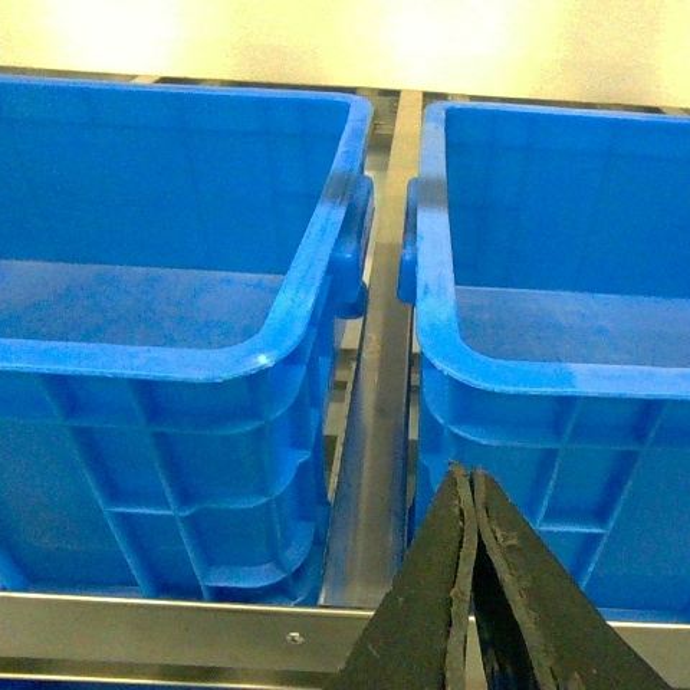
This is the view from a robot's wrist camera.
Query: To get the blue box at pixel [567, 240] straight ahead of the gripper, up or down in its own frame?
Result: down
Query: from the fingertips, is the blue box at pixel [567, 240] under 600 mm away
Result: yes
